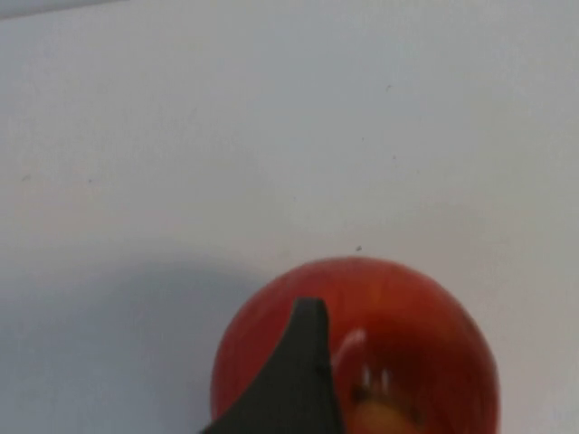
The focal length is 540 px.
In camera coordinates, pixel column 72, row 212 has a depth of 9 inches.
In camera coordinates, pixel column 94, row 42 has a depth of 11 inches.
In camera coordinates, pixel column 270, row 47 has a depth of 11 inches.
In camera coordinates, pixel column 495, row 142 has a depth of 10 inches.
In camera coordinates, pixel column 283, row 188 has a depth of 10 inches.
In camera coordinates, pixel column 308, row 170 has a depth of 10 inches.
